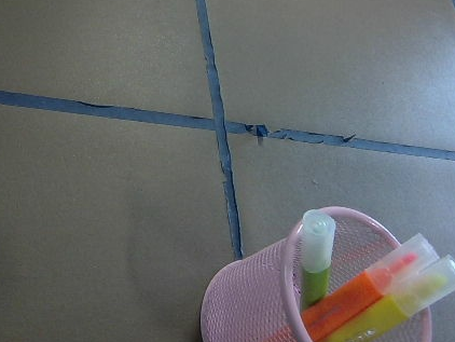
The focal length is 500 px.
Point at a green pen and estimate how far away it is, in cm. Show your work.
Position in the image: (317, 224)
Edges: (301, 260), (330, 260)
Span in the image = 330 − 301 = 29 px
True span ≈ 1.4 cm
Distance = focal length × true span / span in the image = 500 × 1.4 / 29 = 24.1 cm
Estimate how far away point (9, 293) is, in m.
0.271
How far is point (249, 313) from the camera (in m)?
0.261
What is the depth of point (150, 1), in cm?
43.0
